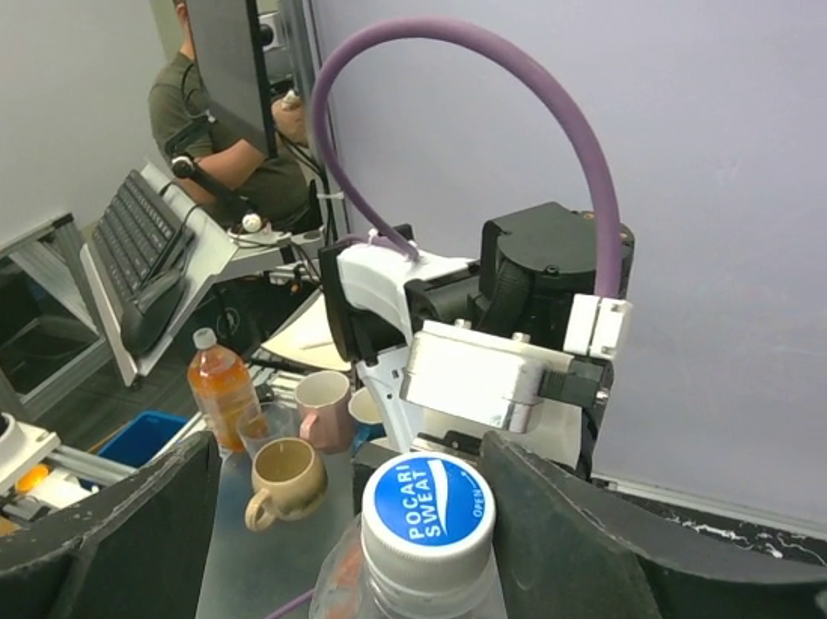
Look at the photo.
Relative to the end effector, the white cap at (427, 502) falls on the right.
